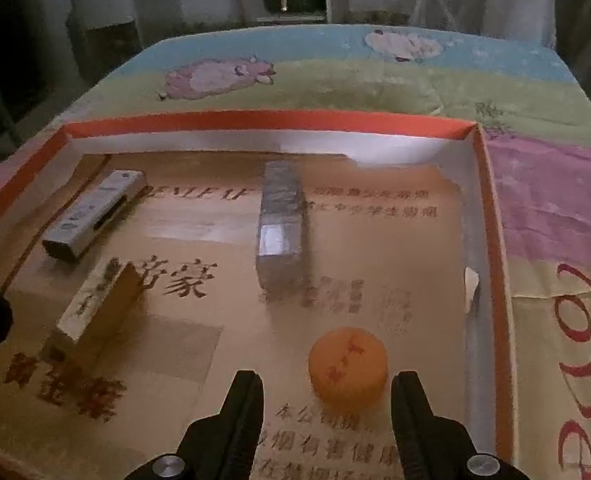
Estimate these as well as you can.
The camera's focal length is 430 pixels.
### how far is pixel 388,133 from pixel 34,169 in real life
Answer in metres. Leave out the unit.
0.247

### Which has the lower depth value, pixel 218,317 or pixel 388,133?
pixel 218,317

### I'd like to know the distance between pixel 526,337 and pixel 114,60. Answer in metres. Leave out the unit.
2.127

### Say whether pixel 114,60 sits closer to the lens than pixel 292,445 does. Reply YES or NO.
NO

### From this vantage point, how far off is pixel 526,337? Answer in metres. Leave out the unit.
0.164

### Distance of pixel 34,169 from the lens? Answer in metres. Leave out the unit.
0.274

